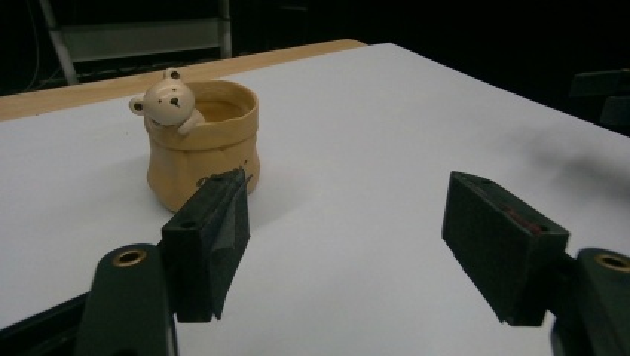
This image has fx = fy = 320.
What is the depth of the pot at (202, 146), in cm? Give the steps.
Actual size ≈ 7.3 cm
Edges: (151, 145), (258, 119)
Size in pixels = sqrt((258 - 151)^2 + (145 - 119)^2) = 110 px
Distance from the camera = focal length * actual size / size in pixels = 320 * 7.3 / 110 = 21.2 cm
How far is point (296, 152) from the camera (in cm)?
32.9
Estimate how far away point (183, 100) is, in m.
0.187
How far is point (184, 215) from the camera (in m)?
0.072
